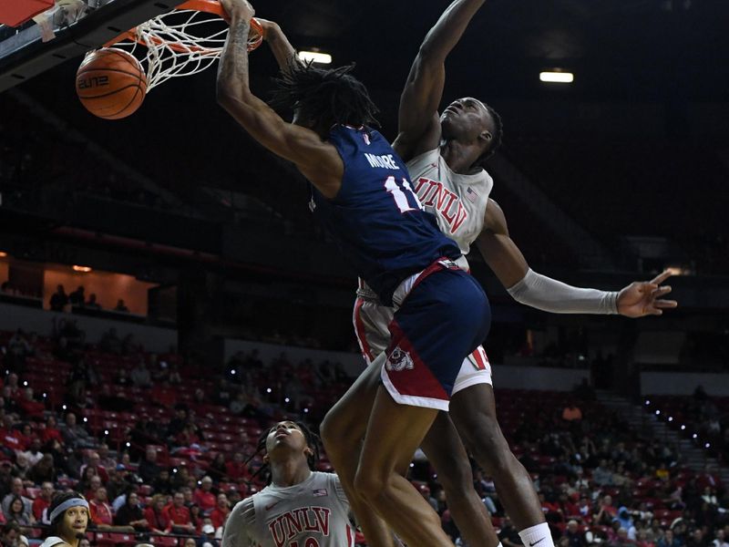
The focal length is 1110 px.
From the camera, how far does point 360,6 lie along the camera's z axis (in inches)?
953

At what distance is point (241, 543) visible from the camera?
5.50 metres

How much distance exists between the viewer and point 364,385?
4.05m

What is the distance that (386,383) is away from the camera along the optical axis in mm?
3811

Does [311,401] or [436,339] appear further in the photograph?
[311,401]

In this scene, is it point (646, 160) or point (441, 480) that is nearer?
point (441, 480)

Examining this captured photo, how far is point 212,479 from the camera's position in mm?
14992

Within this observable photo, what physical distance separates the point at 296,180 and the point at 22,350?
9.56m

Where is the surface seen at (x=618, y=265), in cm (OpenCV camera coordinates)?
(608, -19, 2650)

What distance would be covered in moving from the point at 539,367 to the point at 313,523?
71.3ft

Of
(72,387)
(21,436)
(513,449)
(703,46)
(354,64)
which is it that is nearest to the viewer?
(354,64)

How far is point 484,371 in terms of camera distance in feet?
14.7

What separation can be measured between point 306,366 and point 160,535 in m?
13.6

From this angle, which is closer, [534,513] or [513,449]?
[534,513]

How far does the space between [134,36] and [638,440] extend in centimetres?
2063

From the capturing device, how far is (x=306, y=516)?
544cm

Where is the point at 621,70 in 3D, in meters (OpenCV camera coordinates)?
(6.33, -5.01, 27.31)

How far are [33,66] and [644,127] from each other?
80.9ft

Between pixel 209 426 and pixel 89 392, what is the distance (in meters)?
1.98

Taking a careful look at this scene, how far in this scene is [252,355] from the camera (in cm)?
2330

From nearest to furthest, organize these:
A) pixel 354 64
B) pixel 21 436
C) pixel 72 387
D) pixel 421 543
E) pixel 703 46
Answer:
1. pixel 421 543
2. pixel 354 64
3. pixel 21 436
4. pixel 72 387
5. pixel 703 46

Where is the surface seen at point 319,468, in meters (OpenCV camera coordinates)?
(-0.67, 2.88, 16.38)

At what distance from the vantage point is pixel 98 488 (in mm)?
11523
